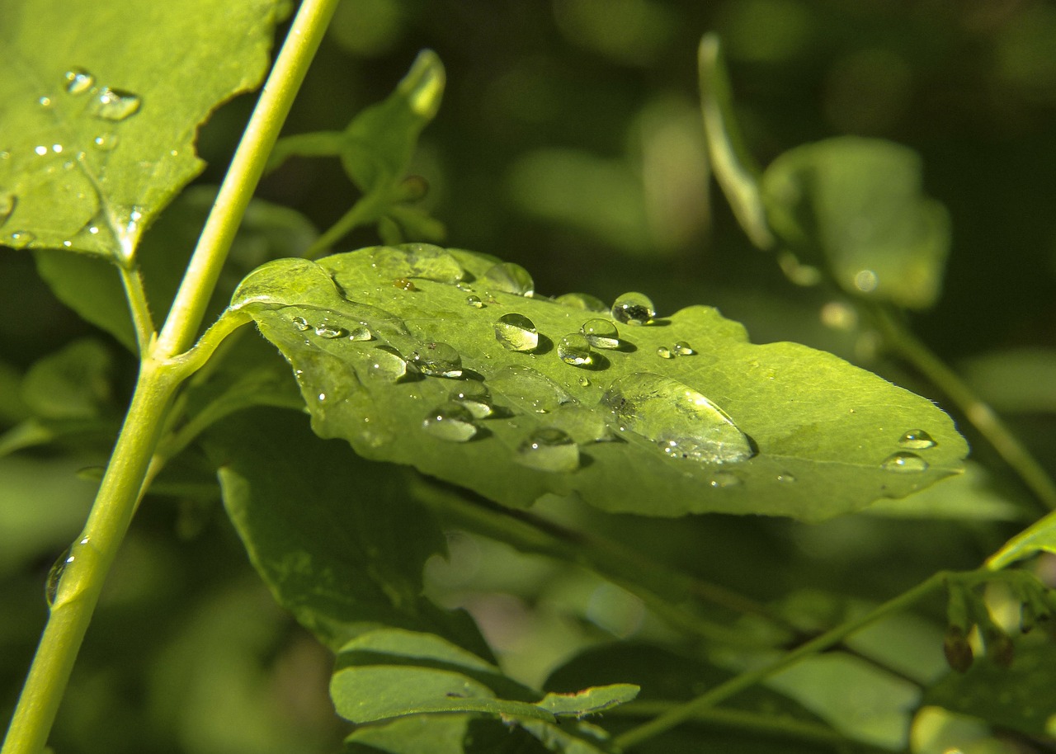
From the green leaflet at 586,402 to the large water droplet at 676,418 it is 0.005 m.
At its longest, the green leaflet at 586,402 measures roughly 0.045 m.
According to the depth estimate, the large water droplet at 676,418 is 0.090 m from the camera.
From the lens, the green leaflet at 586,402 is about 0.090 m away.
